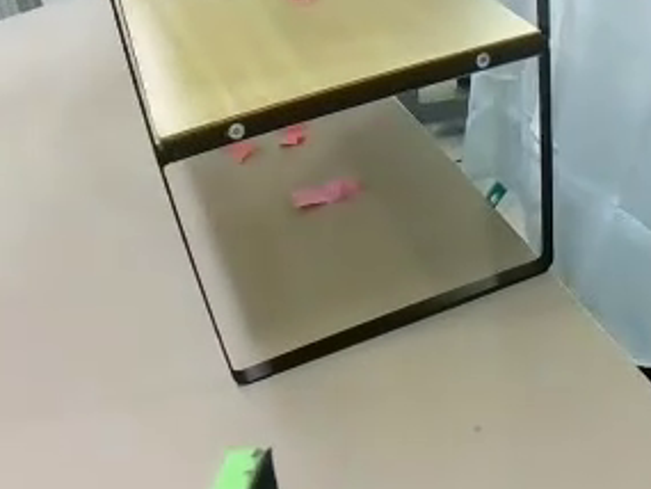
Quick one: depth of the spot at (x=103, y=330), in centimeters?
Approximately 52.7 centimeters.

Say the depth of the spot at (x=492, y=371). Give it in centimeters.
About 44.5 centimeters.

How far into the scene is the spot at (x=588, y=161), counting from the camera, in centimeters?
I'd estimate 64.6 centimeters.

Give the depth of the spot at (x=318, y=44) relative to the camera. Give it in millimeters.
I'd say 427 millimeters.

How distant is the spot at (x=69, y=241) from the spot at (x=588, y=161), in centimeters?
Estimated: 41.8 centimeters.

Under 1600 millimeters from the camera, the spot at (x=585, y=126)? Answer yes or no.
Yes

